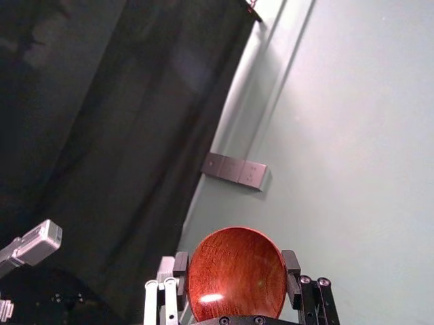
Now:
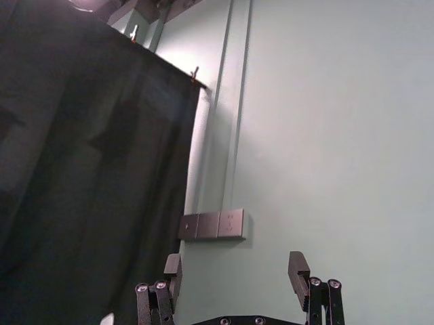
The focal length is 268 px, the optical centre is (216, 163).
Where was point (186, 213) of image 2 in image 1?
[212, 151]
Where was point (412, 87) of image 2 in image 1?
out of view
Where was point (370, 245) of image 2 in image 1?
[366, 231]
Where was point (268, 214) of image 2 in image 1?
[288, 177]
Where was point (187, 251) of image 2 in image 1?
[206, 183]
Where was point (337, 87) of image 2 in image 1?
[400, 73]
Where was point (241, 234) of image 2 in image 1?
[258, 187]
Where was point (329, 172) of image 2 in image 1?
[356, 159]
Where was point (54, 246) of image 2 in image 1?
[99, 157]
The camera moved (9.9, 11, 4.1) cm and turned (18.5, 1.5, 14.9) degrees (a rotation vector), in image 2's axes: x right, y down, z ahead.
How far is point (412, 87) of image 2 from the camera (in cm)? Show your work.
In image 1: out of view, so can't triangulate
Depth ≈ 72.0 cm
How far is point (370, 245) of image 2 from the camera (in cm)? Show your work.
In image 1: (366, 231)
Lens distortion: small
Corrected for the turn = (366, 231) rotated by (-18.5, -1.5, -14.9) degrees = (400, 284)
Disparity in y = 284 - 245 = 39 px
Pixels from centre = 284 - 163 = 121 px
Depth = (focal length · move down - pixels from centre · move ahead) / disparity = (268 · 11 - 121 · 4.1) / 39 = (2948 - 496.1) / 39 = 2451.9 / 39 = 62.9 cm
